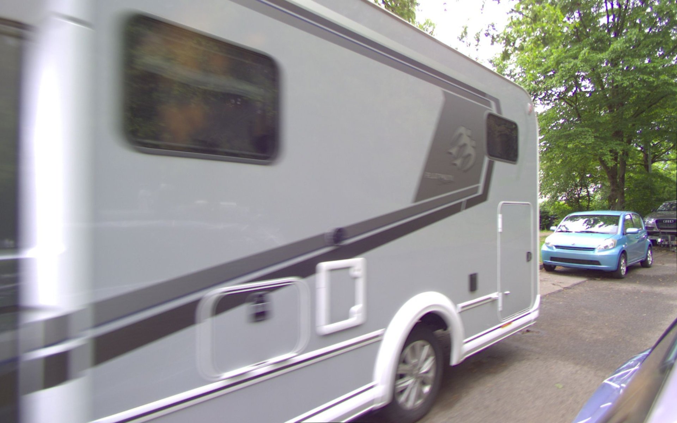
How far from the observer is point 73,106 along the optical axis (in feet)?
4.02

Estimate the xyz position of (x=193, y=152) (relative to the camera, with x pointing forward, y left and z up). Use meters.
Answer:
(1.39, 0.56, 0.21)

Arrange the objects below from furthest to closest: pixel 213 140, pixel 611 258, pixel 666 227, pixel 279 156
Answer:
1. pixel 666 227
2. pixel 611 258
3. pixel 279 156
4. pixel 213 140

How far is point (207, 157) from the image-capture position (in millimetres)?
1419

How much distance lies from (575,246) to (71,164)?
9.82 m

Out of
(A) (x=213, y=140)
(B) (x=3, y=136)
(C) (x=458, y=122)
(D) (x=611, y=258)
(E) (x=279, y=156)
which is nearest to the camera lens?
(B) (x=3, y=136)

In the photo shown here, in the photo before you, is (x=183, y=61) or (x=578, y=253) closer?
(x=183, y=61)

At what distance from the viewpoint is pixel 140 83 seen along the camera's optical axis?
1.33 metres

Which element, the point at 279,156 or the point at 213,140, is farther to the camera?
the point at 279,156

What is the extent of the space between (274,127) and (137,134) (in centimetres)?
61

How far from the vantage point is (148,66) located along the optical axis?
1.43 meters

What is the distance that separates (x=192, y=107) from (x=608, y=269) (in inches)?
393

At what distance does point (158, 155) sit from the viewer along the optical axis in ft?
4.65

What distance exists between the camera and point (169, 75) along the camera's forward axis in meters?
1.47

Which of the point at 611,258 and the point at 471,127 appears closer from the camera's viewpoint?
the point at 471,127

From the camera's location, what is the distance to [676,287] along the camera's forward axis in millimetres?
6699

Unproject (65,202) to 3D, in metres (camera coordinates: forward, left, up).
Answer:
(1.21, 0.93, 0.02)

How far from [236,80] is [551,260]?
31.1ft

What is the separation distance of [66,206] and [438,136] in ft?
7.49

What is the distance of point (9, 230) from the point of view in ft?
3.88

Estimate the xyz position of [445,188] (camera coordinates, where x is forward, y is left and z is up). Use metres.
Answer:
(2.71, -0.87, 0.14)

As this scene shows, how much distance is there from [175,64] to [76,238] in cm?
79

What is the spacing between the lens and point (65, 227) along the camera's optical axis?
1.21 m
